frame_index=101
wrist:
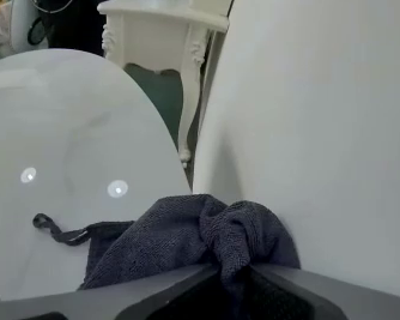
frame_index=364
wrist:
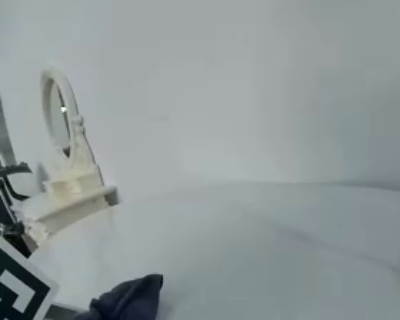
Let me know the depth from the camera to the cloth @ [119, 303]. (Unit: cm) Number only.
18.7

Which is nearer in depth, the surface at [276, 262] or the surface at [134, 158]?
surface at [276, 262]

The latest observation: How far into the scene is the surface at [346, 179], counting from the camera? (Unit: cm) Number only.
51.2

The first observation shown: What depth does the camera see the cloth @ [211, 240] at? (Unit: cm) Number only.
10.7

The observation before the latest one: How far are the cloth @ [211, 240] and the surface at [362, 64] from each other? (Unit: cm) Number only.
12.3

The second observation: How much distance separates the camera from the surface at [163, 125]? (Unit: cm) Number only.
85.8

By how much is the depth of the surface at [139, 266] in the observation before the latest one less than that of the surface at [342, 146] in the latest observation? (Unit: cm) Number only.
41.0

